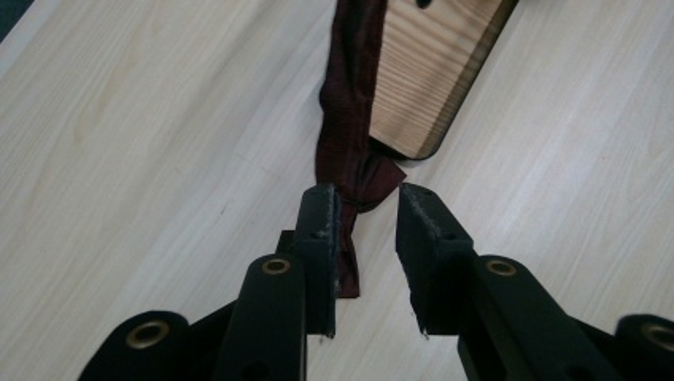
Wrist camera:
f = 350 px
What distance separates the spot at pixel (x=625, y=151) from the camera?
11.0 inches
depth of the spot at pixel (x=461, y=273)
3.0 inches
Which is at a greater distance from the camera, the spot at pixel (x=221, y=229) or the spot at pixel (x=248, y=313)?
the spot at pixel (x=221, y=229)
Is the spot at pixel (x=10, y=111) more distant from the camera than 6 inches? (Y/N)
Y
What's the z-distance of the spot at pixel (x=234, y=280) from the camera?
10.7 inches
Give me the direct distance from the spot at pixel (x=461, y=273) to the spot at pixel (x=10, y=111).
15.4 inches
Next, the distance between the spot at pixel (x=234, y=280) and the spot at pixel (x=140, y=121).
6.2 inches
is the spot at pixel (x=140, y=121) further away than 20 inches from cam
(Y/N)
N
